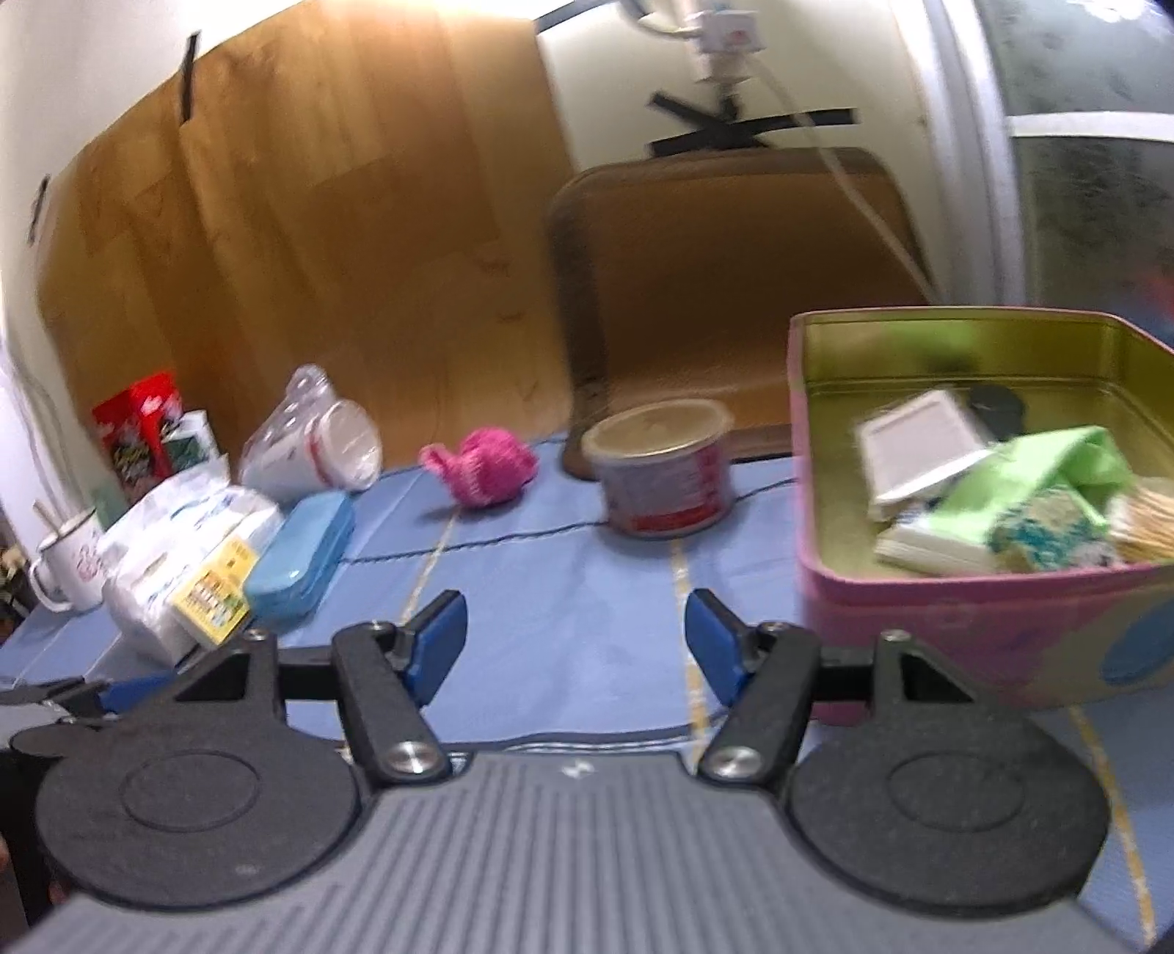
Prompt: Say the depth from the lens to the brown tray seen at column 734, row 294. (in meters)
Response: Estimated at 0.470 meters.

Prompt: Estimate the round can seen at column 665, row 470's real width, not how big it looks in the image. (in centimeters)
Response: It's about 7.7 centimeters across.

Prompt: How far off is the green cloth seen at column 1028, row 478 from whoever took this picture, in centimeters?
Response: 21.0 centimeters from the camera.

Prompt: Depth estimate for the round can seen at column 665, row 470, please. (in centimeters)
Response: It's 28.9 centimeters away.

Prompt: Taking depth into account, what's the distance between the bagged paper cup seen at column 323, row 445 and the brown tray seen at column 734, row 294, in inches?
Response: My estimate is 16.0 inches.

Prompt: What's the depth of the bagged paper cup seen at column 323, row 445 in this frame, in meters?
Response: The bagged paper cup seen at column 323, row 445 sits about 0.474 meters away.

